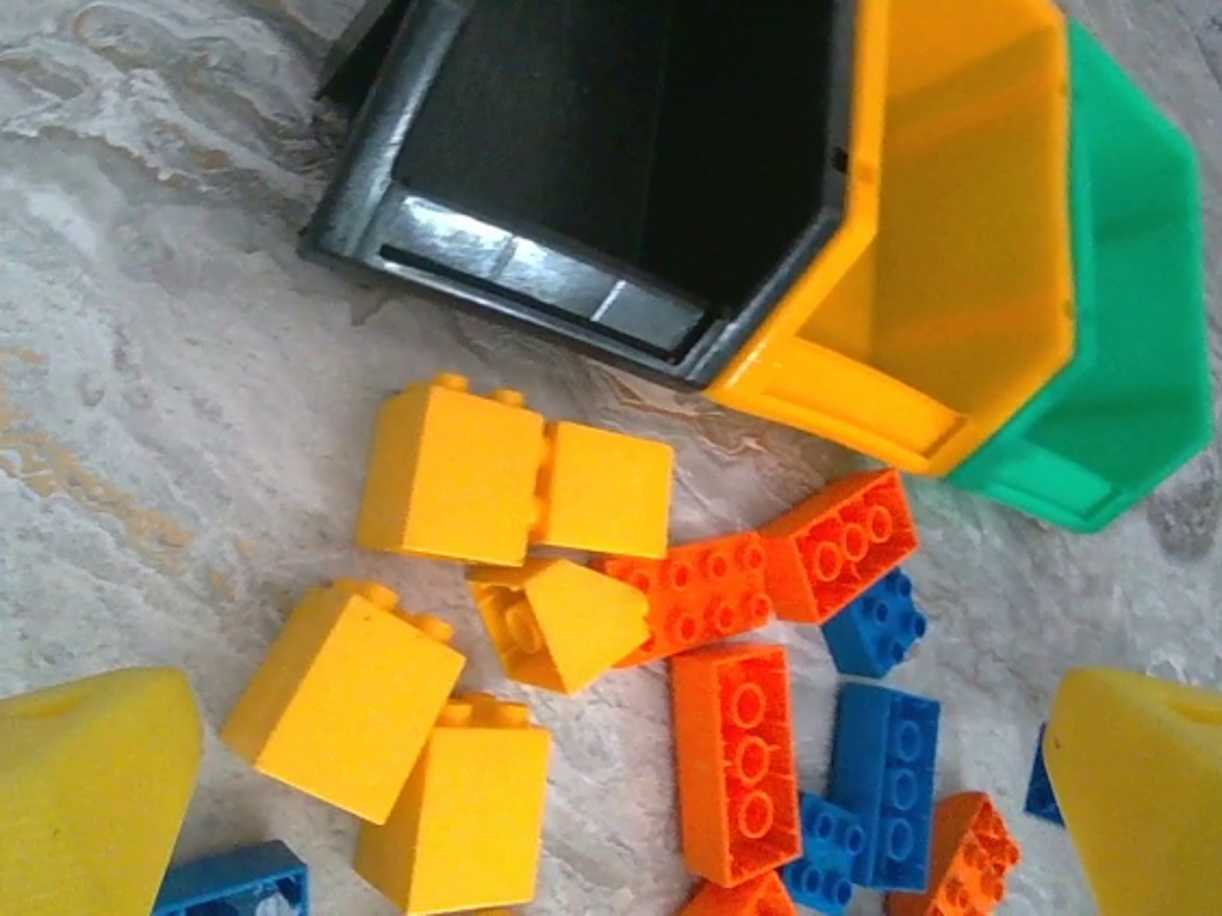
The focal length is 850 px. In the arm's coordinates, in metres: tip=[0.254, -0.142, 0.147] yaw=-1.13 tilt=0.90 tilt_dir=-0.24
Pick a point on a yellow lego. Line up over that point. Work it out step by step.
Yellow lego: at (335, 715)
Where the gripper would land: (302, 650)
Gap right in the image ≈ 0.006 m
Gap up in the image ≈ -0.013 m
Image right, in the arm's axes = (cos(yaw), sin(yaw)) = (cos(-1.13), sin(-1.13)) = (0.427, -0.904)
Image up, in the arm's axes = (-sin(yaw), cos(yaw)) = (0.904, 0.427)
Move = gap right * image right + gap up * image up = 0.006 * (0.427, -0.904) + (-0.013) * (0.904, 0.427) = (-0.009, -0.011) m
Target = tip + move = (0.254, -0.142) + (-0.009, -0.011) = (0.245, -0.153) m
Distance to move = sqrt((-0.009)^2 + (-0.011)^2) = 0.014 m
Already lined up (within 0.02 m)? 0.014 < 0.02, so yes
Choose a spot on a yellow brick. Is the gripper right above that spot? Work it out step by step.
Yellow brick: at (563, 621)
Where the gripper would land: (302, 650)
Gap right in the image ≈ 0.062 m
Gap up in the image ≈ 0.005 m
Image right, in the arm's axes = (cos(yaw), sin(yaw)) = (cos(-1.13), sin(-1.13)) = (0.427, -0.904)
Image up, in the arm's axes = (-sin(yaw), cos(yaw)) = (0.904, 0.427)
Move = gap right * image right + gap up * image up = 0.062 * (0.427, -0.904) + 0.005 * (0.904, 0.427) = (0.031, -0.054) m
Target = tip + move = (0.254, -0.142) + (0.031, -0.054) = (0.285, -0.196) m
Distance to move = sqrt(0.031^2 + (-0.054)^2) = 0.062 m
Lined up (within 0.02 m)? 0.062 >= 0.02, so no
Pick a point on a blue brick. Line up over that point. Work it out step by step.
Blue brick: at (886, 730)
Where the gripper would land: (302, 650)
Gap right in the image ≈ 0.203 m
Gap up in the image ≈ -0.037 m
Image right, in the arm's axes = (cos(yaw), sin(yaw)) = (cos(-1.13), sin(-1.13)) = (0.427, -0.904)
Image up, in the arm's axes = (-sin(yaw), cos(yaw)) = (0.904, 0.427)
Move = gap right * image right + gap up * image up = 0.203 * (0.427, -0.904) + (-0.037) * (0.904, 0.427) = (0.053, -0.199) m
Target = tip + move = (0.254, -0.142) + (0.053, -0.199) = (0.307, -0.341) m
Distance to move = sqrt(0.053^2 + (-0.199)^2) = 0.206 m
Already lined up (within 0.02 m)? 0.206 >= 0.02, so no
